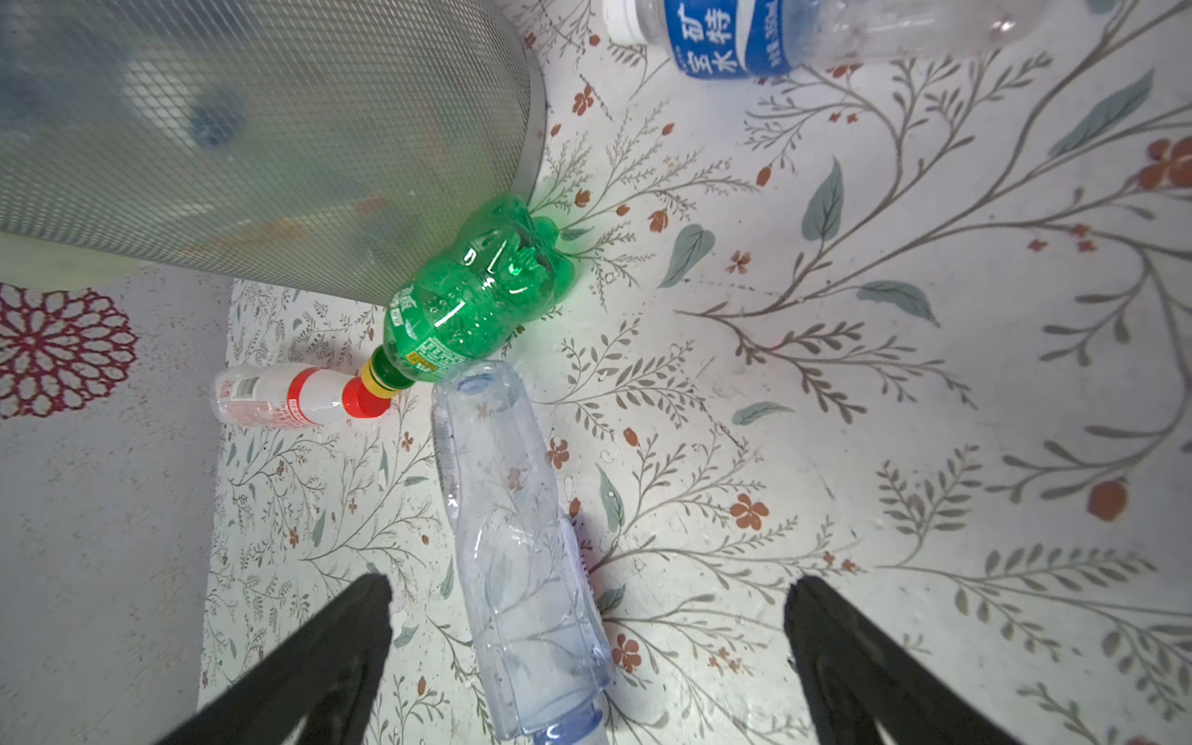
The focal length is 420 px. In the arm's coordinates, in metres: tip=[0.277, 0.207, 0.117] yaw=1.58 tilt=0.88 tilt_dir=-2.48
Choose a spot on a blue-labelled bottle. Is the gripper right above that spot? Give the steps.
Blue-labelled bottle: pixel (726, 37)
Where the gripper would land: (739, 535)
Error right in the picture ~ 0.021 m (measured parallel to the ground, though from here the point appears left of the landing spot)
Error up in the picture ~ 0.182 m
Picture right, in the arm's axes = (cos(yaw), sin(yaw)) = (cos(1.58), sin(1.58)) = (-0.009, 1.000)
Picture up, in the arm's axes = (-sin(yaw), cos(yaw)) = (-1.000, -0.009)
Move = error right * picture right + error up * picture up = 0.021 * (-0.009, 1.000) + 0.182 * (-1.000, -0.009) = (-0.182, 0.019) m
New position = tip + move = (0.277, 0.207) + (-0.182, 0.019) = (0.095, 0.226) m
Distance to move = sqrt((-0.182)**2 + 0.019**2) = 0.183 m
Lined up (within 0.02 m)? 0.183 >= 0.02, so no
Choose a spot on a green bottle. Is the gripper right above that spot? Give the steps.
Green bottle: pixel (490, 285)
Where the gripper would land: (739, 535)
Error right in the picture ~ -0.105 m
Error up in the picture ~ 0.111 m
Picture right, in the arm's axes = (cos(yaw), sin(yaw)) = (cos(1.58), sin(1.58)) = (-0.009, 1.000)
Picture up, in the arm's axes = (-sin(yaw), cos(yaw)) = (-1.000, -0.009)
Move = error right * picture right + error up * picture up = -0.105 * (-0.009, 1.000) + 0.111 * (-1.000, -0.009) = (-0.110, -0.106) m
New position = tip + move = (0.277, 0.207) + (-0.110, -0.106) = (0.167, 0.101) m
Distance to move = sqrt((-0.110)**2 + (-0.106)**2) = 0.153 m
Lined up (within 0.02 m)? 0.153 >= 0.02, so no
